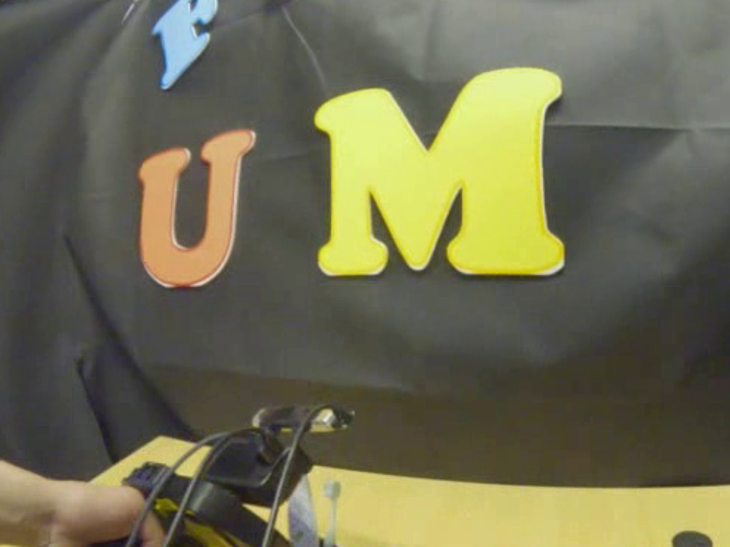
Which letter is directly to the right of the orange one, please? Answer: The yellow M
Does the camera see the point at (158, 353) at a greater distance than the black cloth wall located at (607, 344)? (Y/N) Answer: Y.
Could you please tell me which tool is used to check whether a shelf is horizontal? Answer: A spirit level
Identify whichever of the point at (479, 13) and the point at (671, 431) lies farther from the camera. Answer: The point at (479, 13).
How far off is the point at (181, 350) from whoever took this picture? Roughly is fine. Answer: 83 cm.
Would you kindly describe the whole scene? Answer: A dark cloth hangs behind a light yellowish tabletop, with large colourful cut-out letters attached to it. At the lower left, a person's hand is by a dark device with several cables.
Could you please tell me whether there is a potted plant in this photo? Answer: No, there is no potted plant in view.
